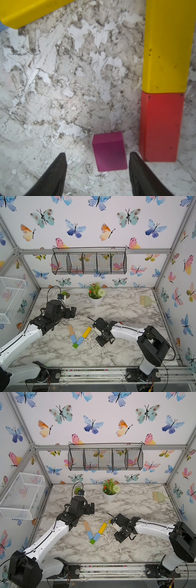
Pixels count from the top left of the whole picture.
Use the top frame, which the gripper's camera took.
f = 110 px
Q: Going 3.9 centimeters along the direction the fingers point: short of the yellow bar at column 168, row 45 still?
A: no
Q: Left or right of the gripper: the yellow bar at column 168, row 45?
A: Right, no doubt.
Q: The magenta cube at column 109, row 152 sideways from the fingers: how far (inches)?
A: Estimate: 0.5 inches to the right.
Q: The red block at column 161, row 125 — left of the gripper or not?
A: no
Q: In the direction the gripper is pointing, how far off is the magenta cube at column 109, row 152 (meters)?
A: 0.009 meters more.
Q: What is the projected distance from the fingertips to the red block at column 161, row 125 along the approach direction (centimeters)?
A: Roughly 1.1 centimeters.
